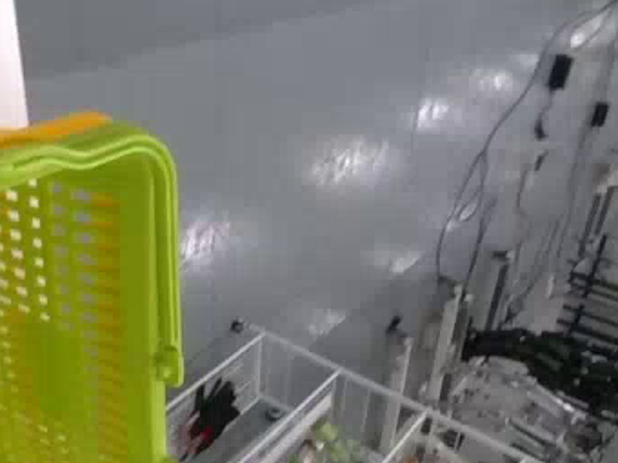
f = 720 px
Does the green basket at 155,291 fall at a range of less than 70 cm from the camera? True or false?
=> True
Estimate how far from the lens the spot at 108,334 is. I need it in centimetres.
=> Approx. 38.2 cm
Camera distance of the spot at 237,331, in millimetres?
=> Approx. 2233 mm
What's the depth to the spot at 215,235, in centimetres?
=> Approx. 200.0 cm
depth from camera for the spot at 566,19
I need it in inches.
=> Approx. 166.5 in
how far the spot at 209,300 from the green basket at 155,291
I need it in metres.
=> Approx. 1.739 m
